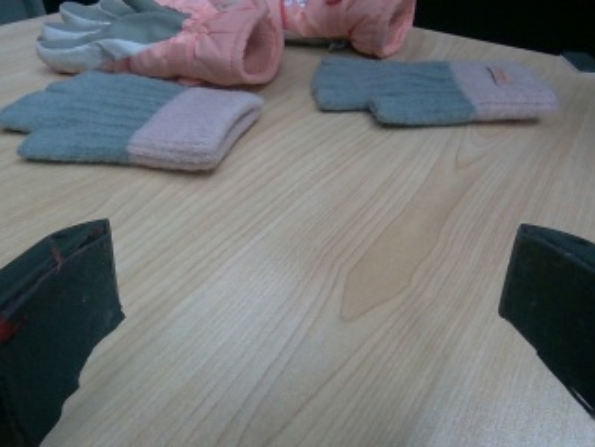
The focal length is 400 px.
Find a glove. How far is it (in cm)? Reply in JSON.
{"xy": [103, 118], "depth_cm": 24.3}
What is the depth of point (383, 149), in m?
0.24
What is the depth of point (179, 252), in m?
0.17
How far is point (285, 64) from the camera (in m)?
0.34
